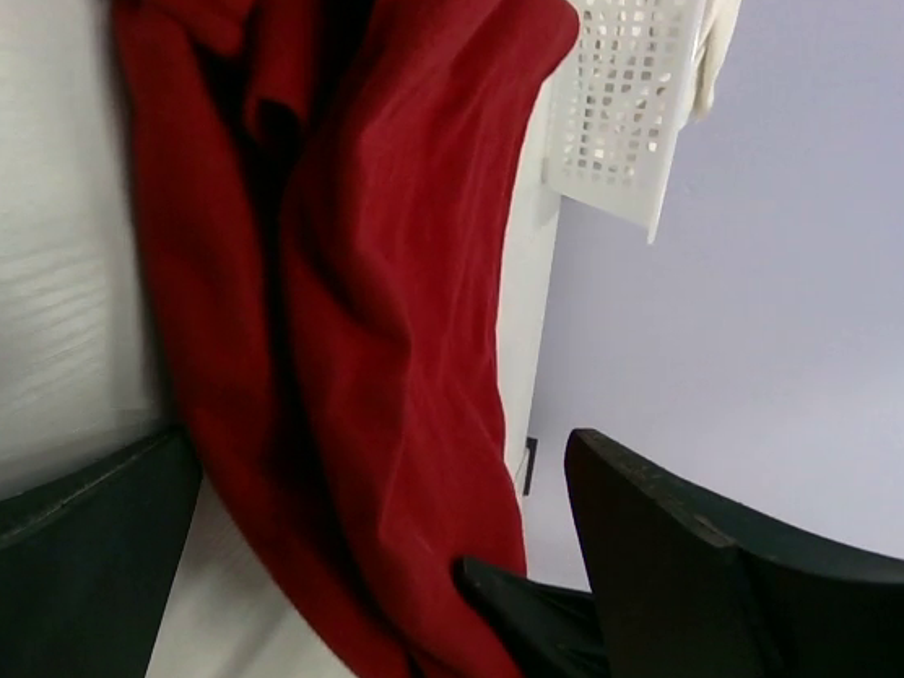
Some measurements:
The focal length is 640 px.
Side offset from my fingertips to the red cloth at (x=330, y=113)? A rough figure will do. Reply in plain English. 8 mm left, approximately.
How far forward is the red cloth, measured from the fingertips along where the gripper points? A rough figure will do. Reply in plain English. 25 mm in the pointing direction.
